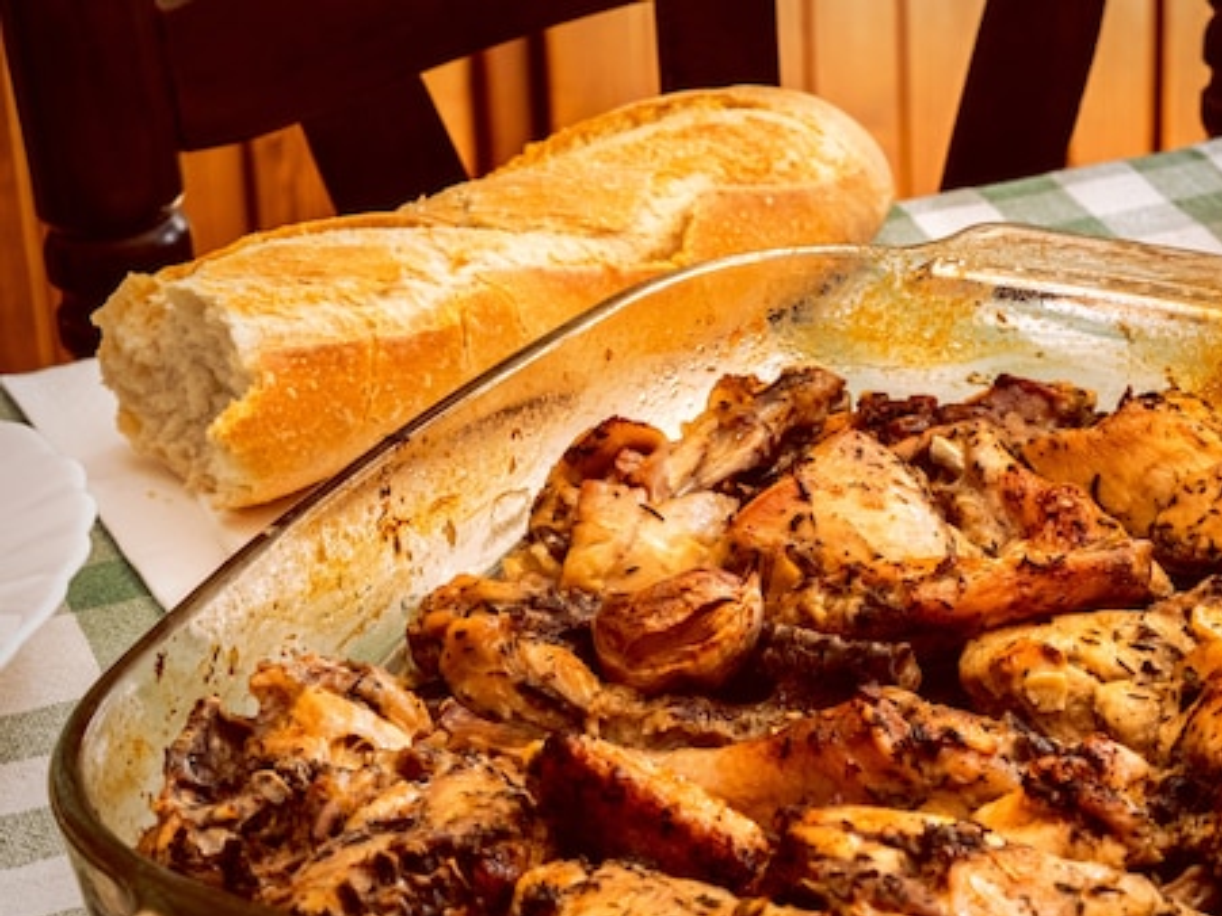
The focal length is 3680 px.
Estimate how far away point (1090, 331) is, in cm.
93.3
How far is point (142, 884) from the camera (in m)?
0.685
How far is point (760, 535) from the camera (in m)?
0.828
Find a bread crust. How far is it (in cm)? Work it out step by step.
Location: (459, 283)
Opposite edges: (117, 418), (860, 126)
Size in the image = sqrt((860 - 117)**2 + (418 - 126)**2) = 798 px
Physical size ~ 22.0 cm
Distance from the camera = focal length * physical size / size in the image = 3680 * 22.0 / 798 = 101.5 cm
